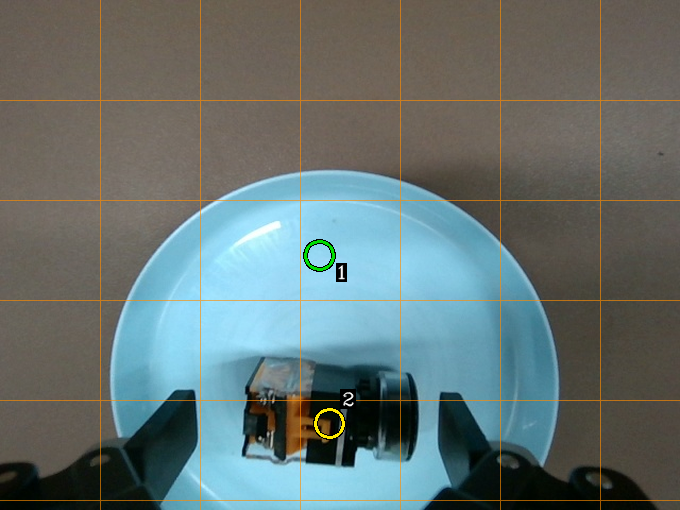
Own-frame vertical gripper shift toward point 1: up
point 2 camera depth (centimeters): 15
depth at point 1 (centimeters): 18
